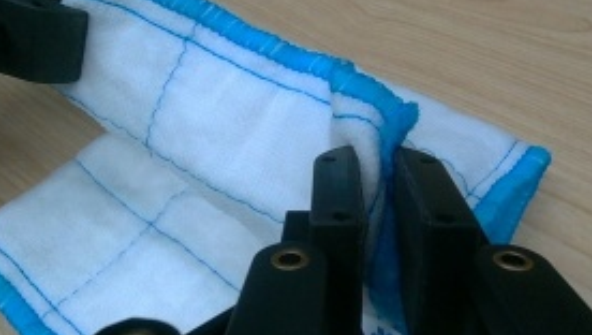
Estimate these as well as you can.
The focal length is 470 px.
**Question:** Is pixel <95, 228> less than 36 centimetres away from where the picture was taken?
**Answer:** yes

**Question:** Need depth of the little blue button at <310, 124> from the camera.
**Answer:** not in view

